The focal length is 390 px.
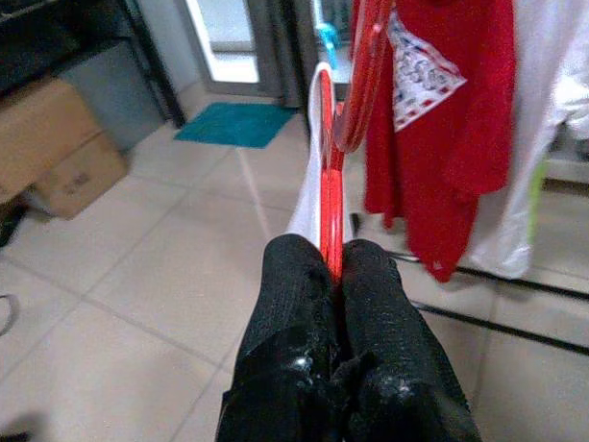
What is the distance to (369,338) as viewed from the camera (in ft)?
0.21

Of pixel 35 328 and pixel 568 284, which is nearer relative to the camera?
pixel 568 284

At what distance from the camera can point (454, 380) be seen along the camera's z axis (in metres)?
0.06

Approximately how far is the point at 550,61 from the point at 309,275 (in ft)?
1.68

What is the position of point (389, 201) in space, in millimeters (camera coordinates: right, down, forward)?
(207, -43, 840)

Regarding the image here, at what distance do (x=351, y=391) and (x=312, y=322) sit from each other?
0.040 ft

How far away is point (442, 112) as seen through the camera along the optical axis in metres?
0.56

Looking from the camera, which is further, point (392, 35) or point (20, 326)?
point (20, 326)

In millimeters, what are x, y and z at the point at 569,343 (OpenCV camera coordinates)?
(579, 258, 810)

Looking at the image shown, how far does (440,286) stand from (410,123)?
48.8 centimetres

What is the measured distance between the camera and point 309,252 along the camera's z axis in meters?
0.09

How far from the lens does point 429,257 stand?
811mm

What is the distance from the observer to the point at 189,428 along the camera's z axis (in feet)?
2.76

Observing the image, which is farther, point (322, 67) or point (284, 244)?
point (322, 67)

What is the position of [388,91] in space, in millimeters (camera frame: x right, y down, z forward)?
(165, -226, 672)

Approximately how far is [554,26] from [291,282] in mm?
519

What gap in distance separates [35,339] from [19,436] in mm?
275

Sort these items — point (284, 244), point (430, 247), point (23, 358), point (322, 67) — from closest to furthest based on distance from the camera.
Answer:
point (284, 244), point (322, 67), point (430, 247), point (23, 358)

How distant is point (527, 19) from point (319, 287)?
52.8cm

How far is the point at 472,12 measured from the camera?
44.5 centimetres

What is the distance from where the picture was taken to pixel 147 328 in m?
1.05

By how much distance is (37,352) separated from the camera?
108.0cm

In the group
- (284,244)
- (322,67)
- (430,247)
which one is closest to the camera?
(284,244)
